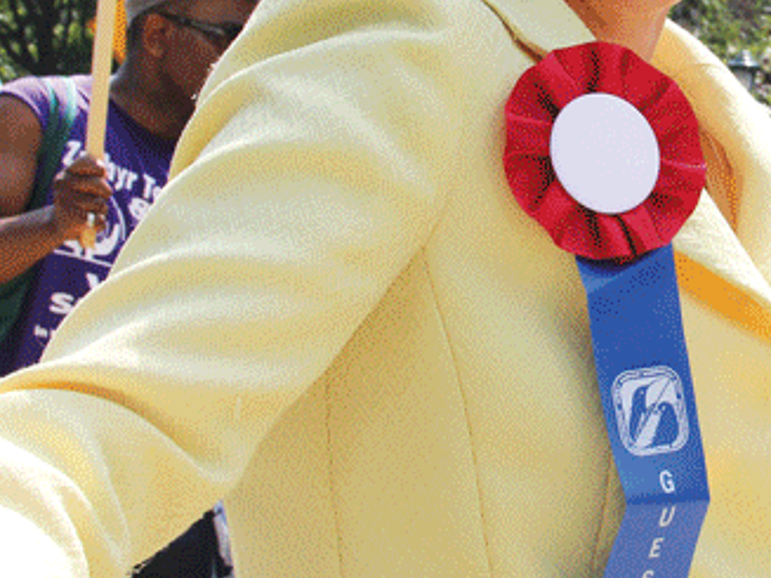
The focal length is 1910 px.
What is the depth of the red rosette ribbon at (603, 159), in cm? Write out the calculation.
Edges: (604, 42), (604, 261)
Actual size ≈ 15.6 cm
Size in pixels = 261 - 42 = 219 px
Distance = focal length × actual size / size in pixels = 1910 × 15.6 / 219 = 136.1 cm
